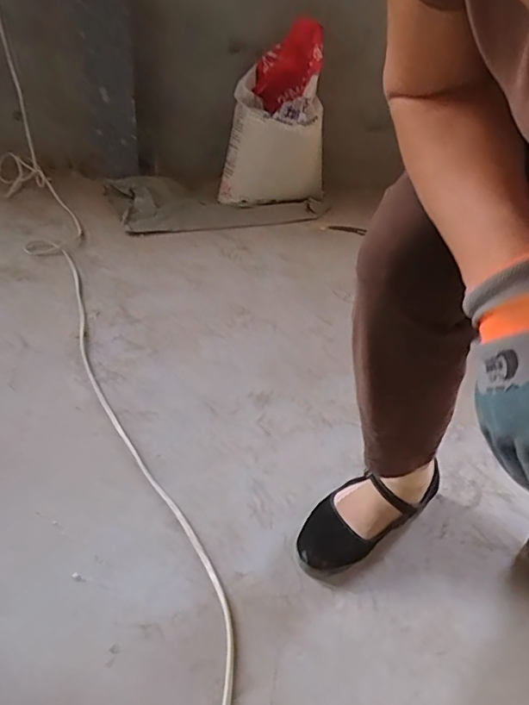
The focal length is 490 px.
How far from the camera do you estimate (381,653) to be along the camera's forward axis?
0.616m

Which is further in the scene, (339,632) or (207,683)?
(339,632)

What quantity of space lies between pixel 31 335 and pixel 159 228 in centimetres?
57.0

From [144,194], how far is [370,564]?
121.2 cm

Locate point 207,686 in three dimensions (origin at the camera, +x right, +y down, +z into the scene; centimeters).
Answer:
(-6.6, 38.3, 56.3)

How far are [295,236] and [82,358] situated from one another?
861mm

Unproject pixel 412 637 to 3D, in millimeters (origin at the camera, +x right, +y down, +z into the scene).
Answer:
(191, 367, 633)

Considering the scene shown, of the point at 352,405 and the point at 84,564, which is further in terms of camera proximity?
the point at 352,405

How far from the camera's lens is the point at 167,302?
116.1cm

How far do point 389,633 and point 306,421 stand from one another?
1.227 feet

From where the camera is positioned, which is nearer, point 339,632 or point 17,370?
point 339,632

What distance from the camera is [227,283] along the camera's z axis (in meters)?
1.280

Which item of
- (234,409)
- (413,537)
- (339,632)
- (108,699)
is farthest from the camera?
(234,409)

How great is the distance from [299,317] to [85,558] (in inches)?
28.19

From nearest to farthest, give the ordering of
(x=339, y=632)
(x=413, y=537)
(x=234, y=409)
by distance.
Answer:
(x=339, y=632) < (x=413, y=537) < (x=234, y=409)

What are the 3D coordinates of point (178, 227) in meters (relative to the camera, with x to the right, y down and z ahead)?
(-0.261, -0.381, 1.491)

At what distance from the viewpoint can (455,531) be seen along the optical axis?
75.0 centimetres

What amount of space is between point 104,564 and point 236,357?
49.5 cm

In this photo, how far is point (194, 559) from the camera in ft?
2.208

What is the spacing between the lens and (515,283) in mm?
306

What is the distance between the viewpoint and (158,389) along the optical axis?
3.090 ft

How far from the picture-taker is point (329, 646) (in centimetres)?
61.6

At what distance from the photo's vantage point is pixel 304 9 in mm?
1576
